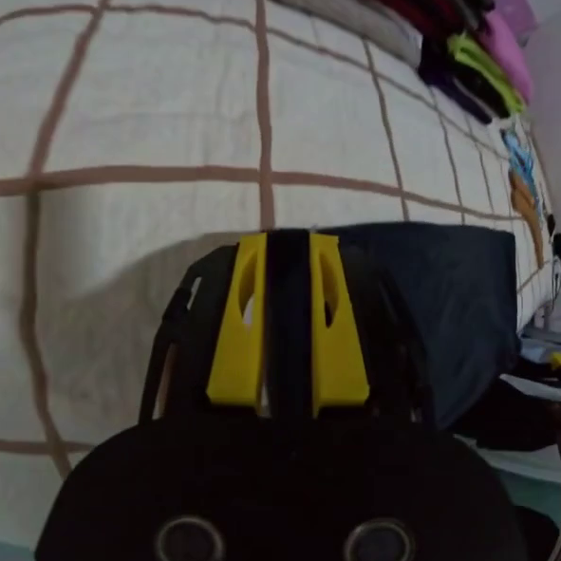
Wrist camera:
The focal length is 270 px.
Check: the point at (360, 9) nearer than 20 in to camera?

Yes.

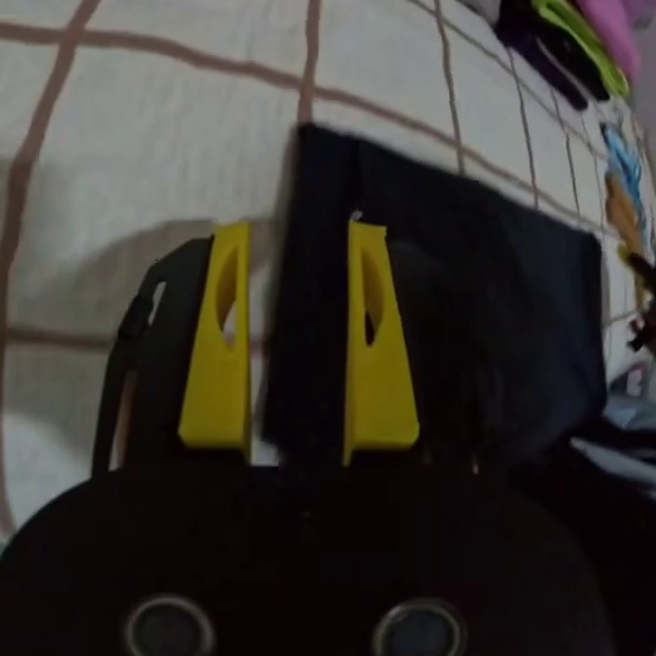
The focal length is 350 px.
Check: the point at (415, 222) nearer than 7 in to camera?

No.

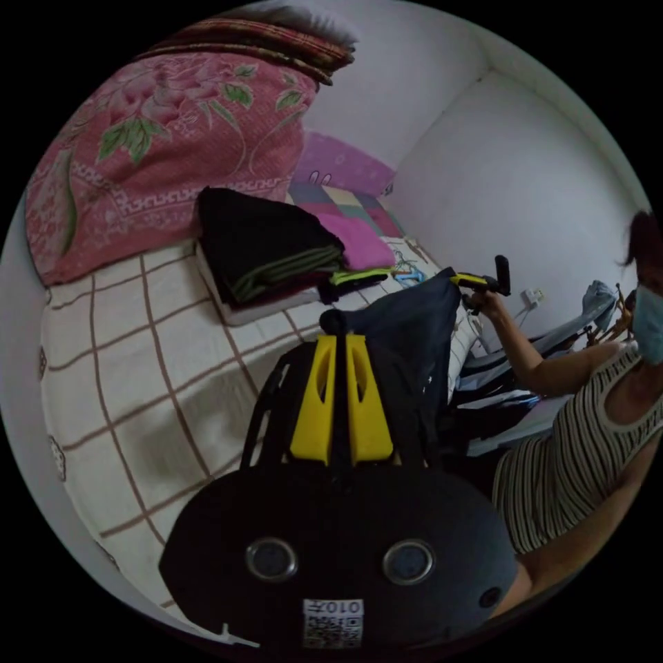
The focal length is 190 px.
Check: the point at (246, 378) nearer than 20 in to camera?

Yes.

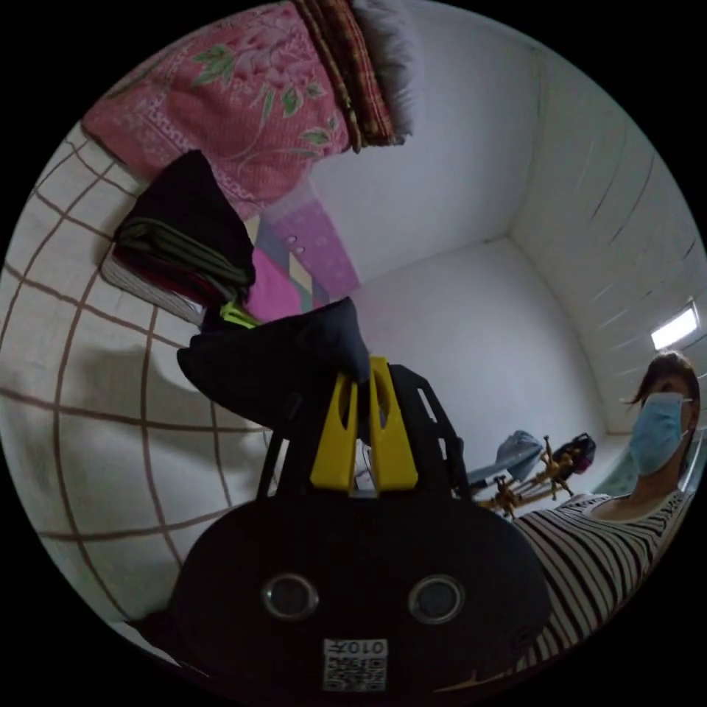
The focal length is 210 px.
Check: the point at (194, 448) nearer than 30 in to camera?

Yes.

